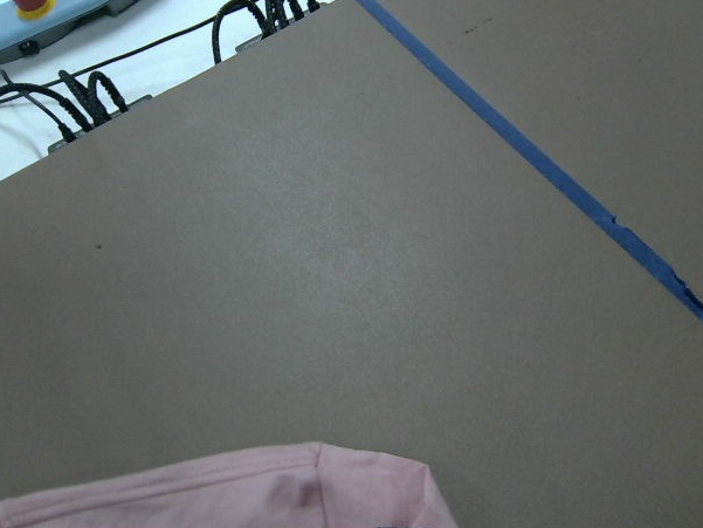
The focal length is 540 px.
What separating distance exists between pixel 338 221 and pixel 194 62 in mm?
257

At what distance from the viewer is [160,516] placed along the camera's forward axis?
21.8 centimetres

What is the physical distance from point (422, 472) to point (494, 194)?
0.141 meters

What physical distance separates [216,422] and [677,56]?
1.045 ft

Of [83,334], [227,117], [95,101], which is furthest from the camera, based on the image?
[95,101]

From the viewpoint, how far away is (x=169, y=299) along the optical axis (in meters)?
0.266

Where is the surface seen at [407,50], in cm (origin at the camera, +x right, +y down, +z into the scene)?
(3.4, -13.0, 33.2)

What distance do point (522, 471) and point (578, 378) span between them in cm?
4.7

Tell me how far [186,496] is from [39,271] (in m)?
0.144

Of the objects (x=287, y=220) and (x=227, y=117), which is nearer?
(x=287, y=220)

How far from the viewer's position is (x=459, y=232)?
0.268m

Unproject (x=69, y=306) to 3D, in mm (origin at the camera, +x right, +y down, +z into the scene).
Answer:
(-140, 21, 269)

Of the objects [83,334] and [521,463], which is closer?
[521,463]

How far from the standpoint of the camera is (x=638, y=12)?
0.330m

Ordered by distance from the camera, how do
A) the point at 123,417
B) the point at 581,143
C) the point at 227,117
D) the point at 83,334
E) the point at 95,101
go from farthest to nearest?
the point at 95,101
the point at 227,117
the point at 581,143
the point at 83,334
the point at 123,417

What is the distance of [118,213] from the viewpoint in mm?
293

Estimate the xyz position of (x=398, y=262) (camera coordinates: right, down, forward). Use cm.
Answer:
(2.3, -0.1, 26.4)

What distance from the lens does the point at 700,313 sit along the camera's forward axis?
238mm

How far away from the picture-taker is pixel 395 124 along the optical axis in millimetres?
305

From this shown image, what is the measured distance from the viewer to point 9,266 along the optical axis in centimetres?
28.3

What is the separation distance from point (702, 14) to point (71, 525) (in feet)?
1.402

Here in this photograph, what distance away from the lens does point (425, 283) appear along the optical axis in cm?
25.7
